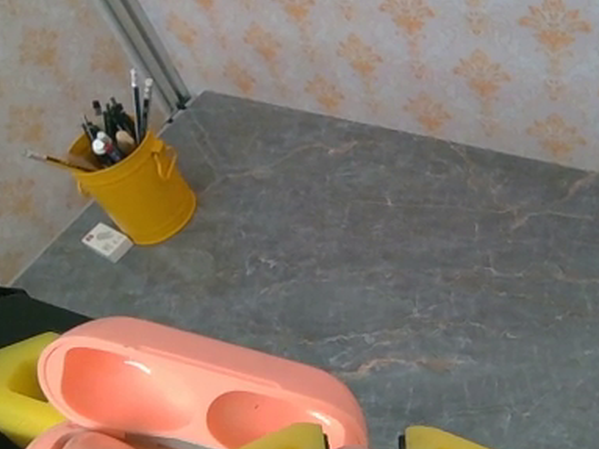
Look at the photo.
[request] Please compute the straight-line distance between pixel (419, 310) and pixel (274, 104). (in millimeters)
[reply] 394 mm.
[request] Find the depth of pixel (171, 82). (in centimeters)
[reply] 91.1 cm.
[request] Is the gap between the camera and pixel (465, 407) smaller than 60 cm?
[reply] Yes.
